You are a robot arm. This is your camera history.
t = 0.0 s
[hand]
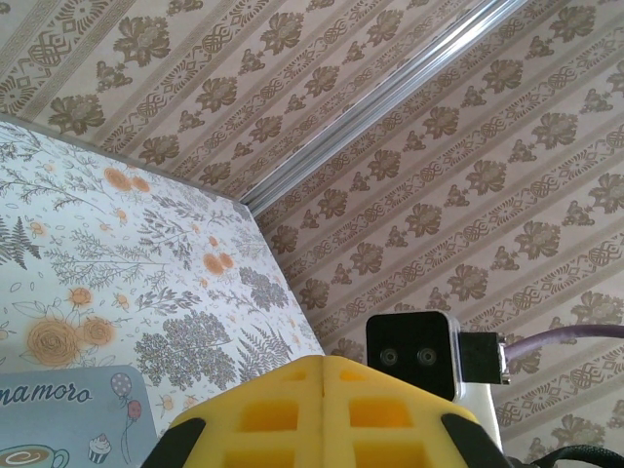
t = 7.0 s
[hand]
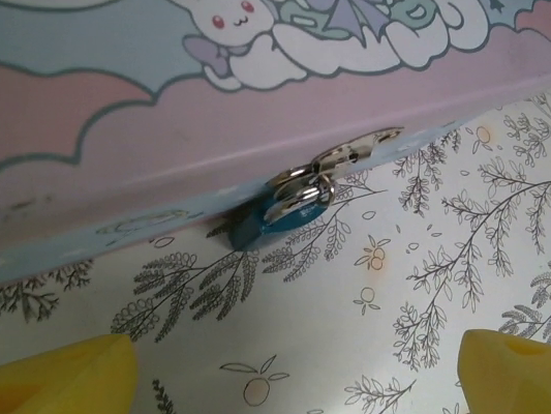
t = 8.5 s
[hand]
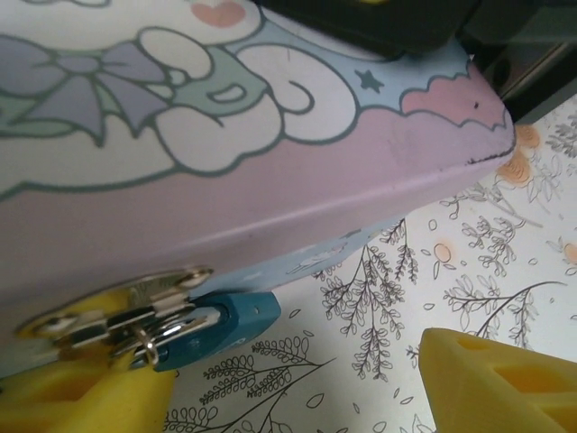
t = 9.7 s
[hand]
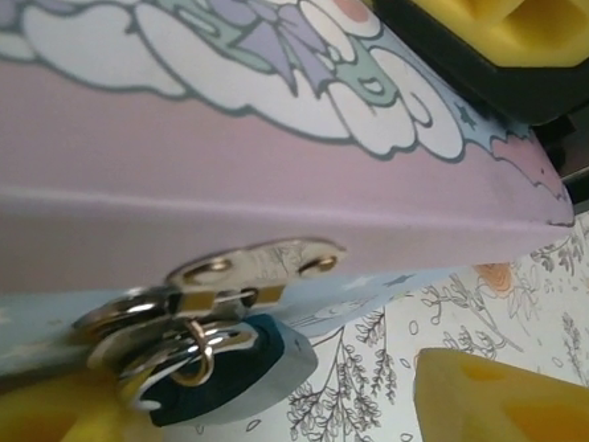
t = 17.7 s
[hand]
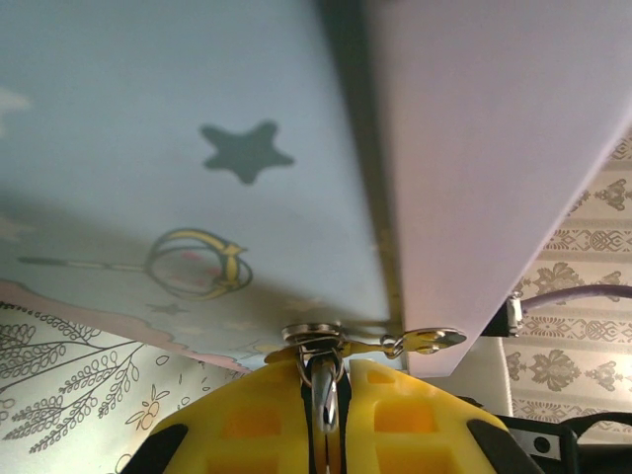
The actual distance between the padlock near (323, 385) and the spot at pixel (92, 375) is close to sixty-nine millimetres.
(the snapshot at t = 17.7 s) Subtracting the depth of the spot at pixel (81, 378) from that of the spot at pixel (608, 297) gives four hundred ninety-two millimetres.
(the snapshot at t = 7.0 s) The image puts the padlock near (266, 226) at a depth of one hundred twelve millimetres.
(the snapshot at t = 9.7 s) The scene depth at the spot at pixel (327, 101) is sixty-three millimetres.
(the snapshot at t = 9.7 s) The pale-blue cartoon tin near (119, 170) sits forty millimetres from the camera.
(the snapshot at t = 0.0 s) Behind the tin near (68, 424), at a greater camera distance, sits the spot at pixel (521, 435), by three hundred eighty-eight millimetres.
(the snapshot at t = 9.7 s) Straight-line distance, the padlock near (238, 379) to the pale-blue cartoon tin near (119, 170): fifty-two millimetres.
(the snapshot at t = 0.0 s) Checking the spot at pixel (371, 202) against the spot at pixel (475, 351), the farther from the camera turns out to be the spot at pixel (371, 202).
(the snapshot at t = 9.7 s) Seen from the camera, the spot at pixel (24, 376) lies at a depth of eighty-six millimetres.
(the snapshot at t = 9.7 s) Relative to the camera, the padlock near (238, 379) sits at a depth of eighty-three millimetres.
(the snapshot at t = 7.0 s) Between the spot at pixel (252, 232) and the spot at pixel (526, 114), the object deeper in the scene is the spot at pixel (526, 114).
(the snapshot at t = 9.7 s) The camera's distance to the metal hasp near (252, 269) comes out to fifty-nine millimetres.
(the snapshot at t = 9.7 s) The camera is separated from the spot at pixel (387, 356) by one hundred seventy-one millimetres.
